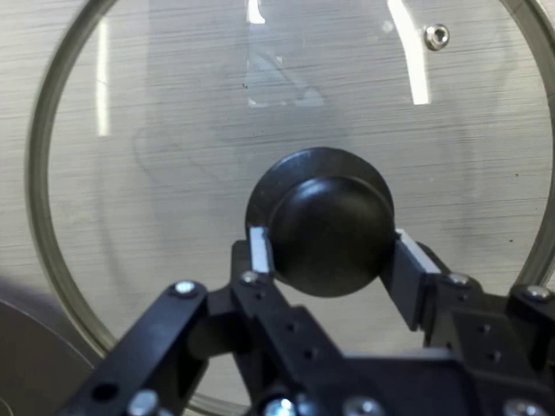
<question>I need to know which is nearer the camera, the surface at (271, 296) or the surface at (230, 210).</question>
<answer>the surface at (271, 296)</answer>
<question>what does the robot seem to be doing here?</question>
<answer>gripping a lid by its knob</answer>
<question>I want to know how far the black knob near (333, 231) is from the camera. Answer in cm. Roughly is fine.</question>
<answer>~16 cm</answer>
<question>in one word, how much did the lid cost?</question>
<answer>unknown</answer>
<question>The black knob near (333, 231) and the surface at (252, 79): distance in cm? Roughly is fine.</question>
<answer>~16 cm</answer>
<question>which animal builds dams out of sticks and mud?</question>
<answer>a beaver</answer>
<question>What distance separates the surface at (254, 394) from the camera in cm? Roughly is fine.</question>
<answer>~11 cm</answer>
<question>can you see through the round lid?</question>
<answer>yes, it's clear</answer>
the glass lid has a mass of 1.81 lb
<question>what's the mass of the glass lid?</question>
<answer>1.81 lb</answer>
